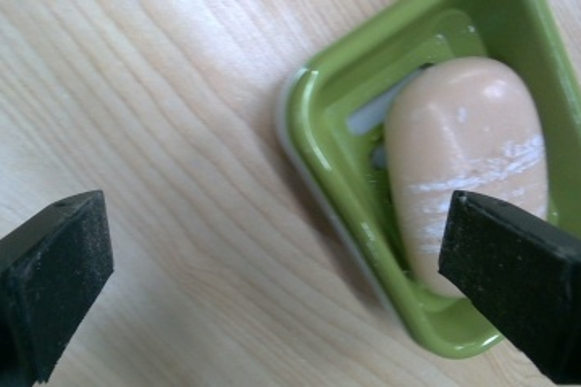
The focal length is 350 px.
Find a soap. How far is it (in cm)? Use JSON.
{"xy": [462, 152], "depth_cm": 11.7}
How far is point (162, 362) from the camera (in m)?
0.16
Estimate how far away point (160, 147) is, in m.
0.14
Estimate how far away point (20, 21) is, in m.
0.13
